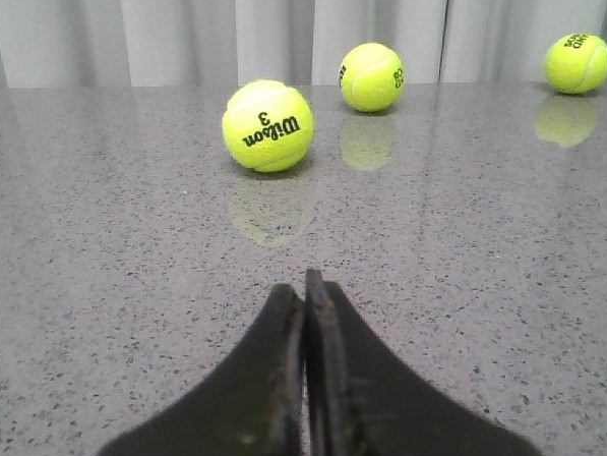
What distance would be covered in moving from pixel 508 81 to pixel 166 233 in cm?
50.3

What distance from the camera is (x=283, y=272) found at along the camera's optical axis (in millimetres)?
269

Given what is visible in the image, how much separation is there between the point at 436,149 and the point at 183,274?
25.5cm

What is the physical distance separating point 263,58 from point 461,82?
0.823 feet

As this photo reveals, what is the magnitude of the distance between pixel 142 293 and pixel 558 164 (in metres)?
0.32

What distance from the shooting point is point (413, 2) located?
1.944ft

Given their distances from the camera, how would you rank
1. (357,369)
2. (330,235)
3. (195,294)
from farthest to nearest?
(330,235) > (195,294) > (357,369)

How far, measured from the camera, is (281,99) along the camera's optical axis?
0.35 meters

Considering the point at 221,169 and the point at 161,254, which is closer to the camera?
the point at 161,254

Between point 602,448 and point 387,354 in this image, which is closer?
point 387,354

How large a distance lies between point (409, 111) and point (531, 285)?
31.0cm

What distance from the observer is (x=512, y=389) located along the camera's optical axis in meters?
0.20

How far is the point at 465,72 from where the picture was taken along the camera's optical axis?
628 millimetres

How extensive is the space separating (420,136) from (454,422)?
41.1 centimetres

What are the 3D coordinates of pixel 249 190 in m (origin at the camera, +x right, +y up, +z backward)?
(-0.039, 0.027, -0.358)

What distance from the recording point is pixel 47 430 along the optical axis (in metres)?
0.19

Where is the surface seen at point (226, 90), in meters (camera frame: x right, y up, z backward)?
(-0.098, 0.174, -0.624)

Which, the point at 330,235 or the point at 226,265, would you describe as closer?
the point at 226,265

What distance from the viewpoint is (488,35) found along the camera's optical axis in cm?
61.2

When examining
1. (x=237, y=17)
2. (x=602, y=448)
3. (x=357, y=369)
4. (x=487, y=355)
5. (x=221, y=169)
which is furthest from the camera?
(x=237, y=17)

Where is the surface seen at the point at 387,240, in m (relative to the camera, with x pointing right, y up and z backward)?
(0.050, -0.007, -0.295)

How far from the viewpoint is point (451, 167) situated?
1.278 feet

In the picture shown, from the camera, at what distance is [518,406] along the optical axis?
0.624 feet
